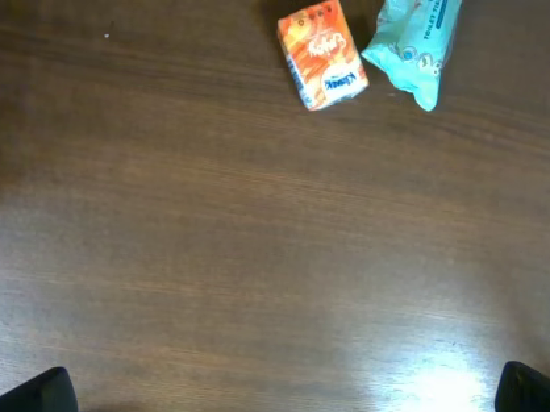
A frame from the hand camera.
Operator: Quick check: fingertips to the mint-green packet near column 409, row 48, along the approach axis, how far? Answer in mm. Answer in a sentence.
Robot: Looking down the gripper's axis, the fingertips are behind the mint-green packet near column 409, row 48 by 299 millimetres.
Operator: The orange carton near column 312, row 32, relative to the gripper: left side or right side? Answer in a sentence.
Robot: In this image, the orange carton near column 312, row 32 sits on the gripper's right.
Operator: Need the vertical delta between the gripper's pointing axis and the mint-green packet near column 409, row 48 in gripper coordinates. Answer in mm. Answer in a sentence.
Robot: The gripper's vertical error to the mint-green packet near column 409, row 48, expressed in its own frame, is 59 millimetres up.
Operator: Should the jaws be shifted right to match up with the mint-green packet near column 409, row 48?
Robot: yes
